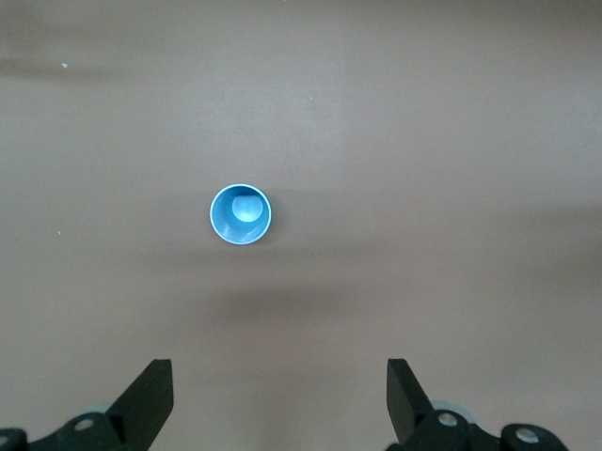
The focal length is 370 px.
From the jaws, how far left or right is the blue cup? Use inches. Left by 3.5 inches.
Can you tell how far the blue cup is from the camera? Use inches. 22.5 inches.
